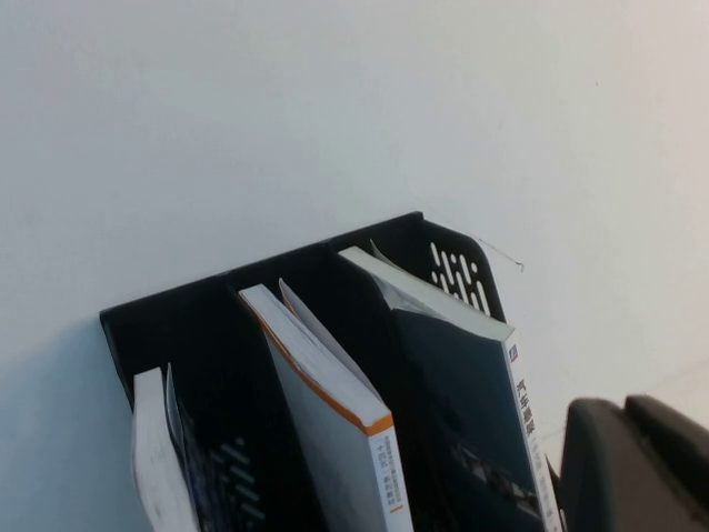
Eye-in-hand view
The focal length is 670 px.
**Question:** Could you tell me how far apart the spot at (671,488) and the spot at (469,267) really are in cm? A rough figure will do. Answer in JSON.
**Answer:** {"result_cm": 43}

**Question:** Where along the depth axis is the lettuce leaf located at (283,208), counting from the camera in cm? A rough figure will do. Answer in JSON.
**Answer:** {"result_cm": null}

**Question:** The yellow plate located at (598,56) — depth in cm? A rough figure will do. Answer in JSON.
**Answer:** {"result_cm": null}

